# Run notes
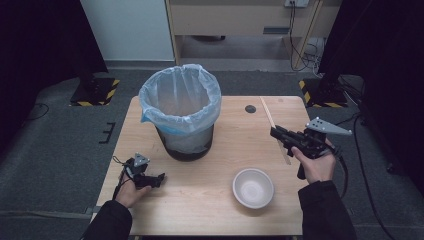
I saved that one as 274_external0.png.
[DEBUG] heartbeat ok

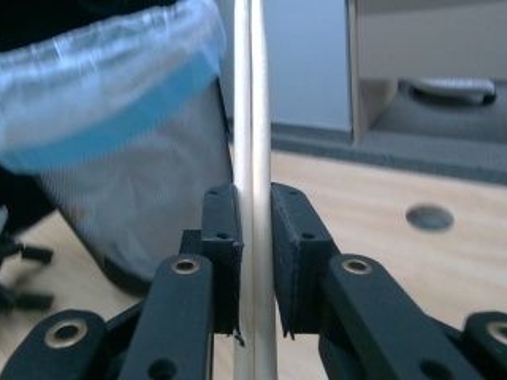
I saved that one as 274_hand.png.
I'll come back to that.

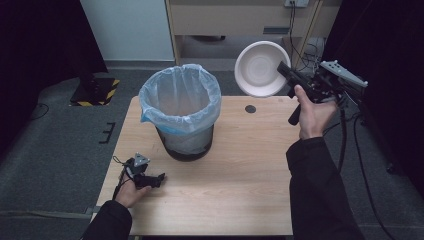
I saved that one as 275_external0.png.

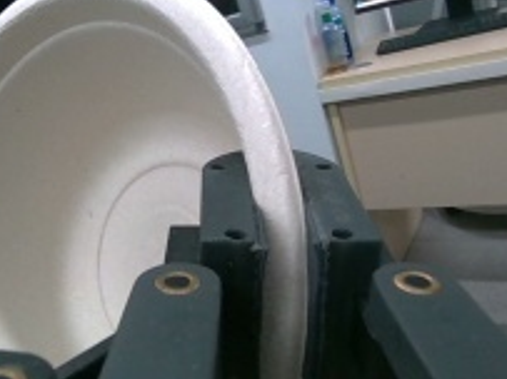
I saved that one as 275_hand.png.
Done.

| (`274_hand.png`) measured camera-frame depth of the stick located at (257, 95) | 12 cm |
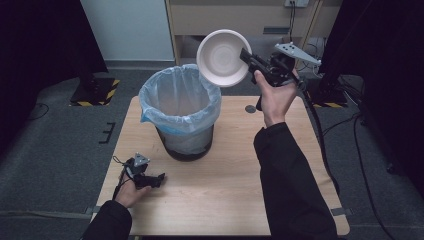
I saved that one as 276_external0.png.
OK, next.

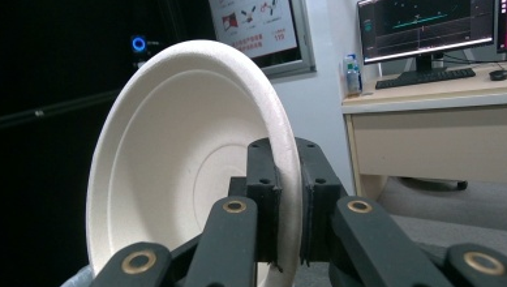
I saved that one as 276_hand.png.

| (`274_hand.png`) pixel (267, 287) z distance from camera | 9 cm |
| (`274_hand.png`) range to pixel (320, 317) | 8 cm |
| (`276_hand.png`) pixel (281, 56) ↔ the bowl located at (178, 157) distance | 140 cm |
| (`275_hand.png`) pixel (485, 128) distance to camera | 139 cm |
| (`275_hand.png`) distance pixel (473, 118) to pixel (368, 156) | 30 cm |
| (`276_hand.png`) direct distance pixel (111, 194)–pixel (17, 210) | 121 cm |
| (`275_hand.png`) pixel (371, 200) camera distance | 163 cm |
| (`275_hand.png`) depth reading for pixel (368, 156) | 157 cm |
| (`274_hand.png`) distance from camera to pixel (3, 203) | 126 cm |
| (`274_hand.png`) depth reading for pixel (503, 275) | 35 cm |
